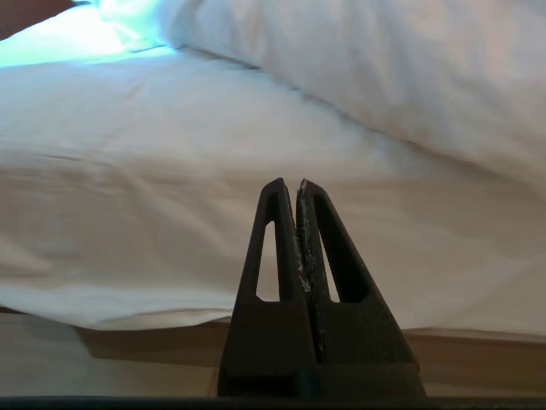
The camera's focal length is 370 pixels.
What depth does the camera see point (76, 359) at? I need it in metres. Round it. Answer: 0.78 metres or so.
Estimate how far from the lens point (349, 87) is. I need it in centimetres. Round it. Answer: Its depth is about 36 centimetres.
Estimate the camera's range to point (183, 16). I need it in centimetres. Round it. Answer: I'd estimate 50 centimetres.
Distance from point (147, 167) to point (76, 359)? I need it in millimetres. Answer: I get 599 millimetres.
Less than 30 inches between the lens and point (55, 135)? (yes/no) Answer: yes
